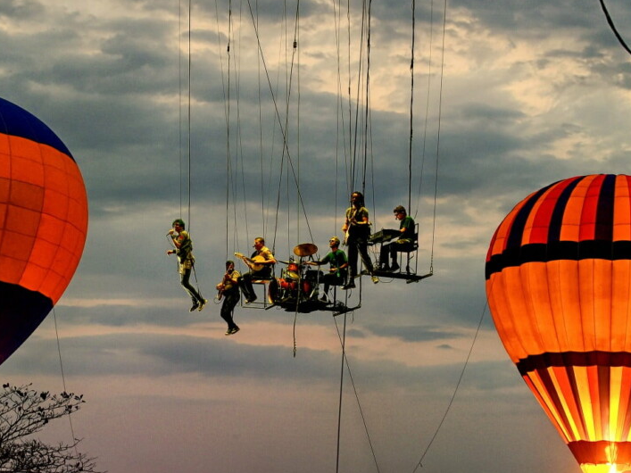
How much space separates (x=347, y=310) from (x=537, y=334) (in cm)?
851

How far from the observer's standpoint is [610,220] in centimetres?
3961

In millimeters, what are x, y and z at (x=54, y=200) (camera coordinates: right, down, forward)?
(-6352, -882, 41128)

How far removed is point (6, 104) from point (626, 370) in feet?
53.4

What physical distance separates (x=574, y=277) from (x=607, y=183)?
2.68m

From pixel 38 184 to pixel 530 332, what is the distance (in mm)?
12323

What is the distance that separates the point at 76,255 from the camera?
4262 centimetres

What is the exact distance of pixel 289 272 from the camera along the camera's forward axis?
33273 mm

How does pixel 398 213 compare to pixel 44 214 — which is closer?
pixel 398 213

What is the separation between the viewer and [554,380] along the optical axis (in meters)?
40.5

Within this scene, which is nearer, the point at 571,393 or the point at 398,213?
the point at 398,213

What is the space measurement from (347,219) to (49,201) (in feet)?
34.9

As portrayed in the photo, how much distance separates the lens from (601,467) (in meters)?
40.3

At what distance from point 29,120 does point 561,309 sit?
13728 millimetres

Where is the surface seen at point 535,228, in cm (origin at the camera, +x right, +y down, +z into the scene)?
(522, -20, 4038)

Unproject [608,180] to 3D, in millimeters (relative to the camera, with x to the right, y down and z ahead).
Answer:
(7020, -1337, 40775)

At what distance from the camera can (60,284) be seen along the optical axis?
1658 inches

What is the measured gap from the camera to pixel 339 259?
33.1 metres

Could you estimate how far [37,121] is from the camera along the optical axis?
4207cm

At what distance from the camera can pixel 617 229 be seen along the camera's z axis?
39.5m

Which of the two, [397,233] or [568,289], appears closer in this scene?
[397,233]
